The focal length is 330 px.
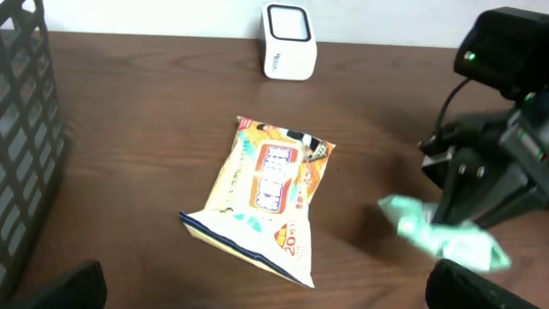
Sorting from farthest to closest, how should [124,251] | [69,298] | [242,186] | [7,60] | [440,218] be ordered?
[242,186] → [124,251] → [440,218] → [7,60] → [69,298]

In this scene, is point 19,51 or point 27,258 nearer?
point 19,51

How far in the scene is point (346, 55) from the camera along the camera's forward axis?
2.289ft

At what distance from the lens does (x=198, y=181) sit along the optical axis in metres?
0.382

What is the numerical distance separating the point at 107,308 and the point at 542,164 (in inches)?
14.47

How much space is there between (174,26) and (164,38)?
32 millimetres

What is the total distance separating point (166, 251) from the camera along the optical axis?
313 millimetres

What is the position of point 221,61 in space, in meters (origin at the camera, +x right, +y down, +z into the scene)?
(-0.093, -0.161, 0.580)

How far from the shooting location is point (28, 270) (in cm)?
27.2

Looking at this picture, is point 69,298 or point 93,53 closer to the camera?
point 69,298

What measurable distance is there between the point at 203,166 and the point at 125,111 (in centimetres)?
14.4

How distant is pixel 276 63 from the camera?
548mm

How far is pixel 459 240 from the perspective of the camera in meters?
0.262

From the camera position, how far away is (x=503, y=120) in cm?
26.3

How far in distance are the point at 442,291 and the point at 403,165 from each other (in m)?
0.411

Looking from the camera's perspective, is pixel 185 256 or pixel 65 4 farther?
pixel 65 4

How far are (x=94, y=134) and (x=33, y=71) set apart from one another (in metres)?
0.155

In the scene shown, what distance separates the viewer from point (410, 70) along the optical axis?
70.5 cm

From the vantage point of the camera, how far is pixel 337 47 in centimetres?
71.8

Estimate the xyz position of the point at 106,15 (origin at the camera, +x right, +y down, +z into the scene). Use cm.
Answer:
(-29.4, -24.2, 57.1)

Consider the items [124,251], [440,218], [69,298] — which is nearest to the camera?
[69,298]

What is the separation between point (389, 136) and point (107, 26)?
51.9cm

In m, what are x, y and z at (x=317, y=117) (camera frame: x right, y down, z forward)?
(0.066, -0.058, 0.520)
